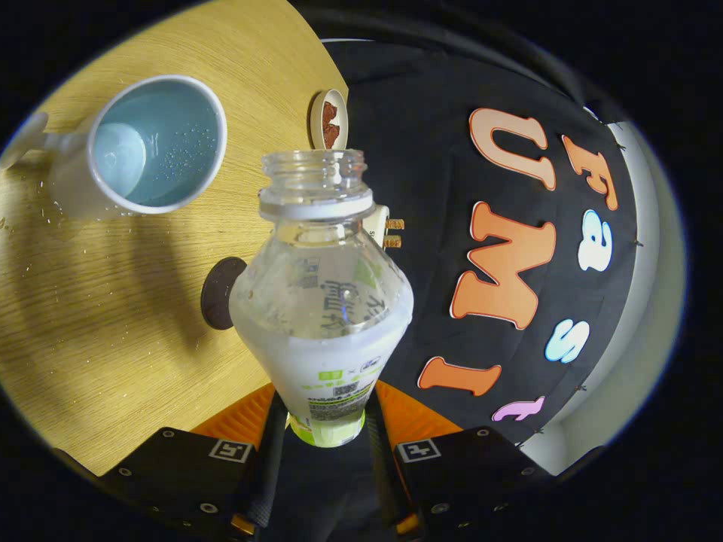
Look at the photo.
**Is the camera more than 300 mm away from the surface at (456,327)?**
yes

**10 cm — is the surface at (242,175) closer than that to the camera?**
no

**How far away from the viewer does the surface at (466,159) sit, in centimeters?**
61.5 cm

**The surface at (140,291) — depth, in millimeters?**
151 mm

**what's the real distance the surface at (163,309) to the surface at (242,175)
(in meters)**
0.215 m

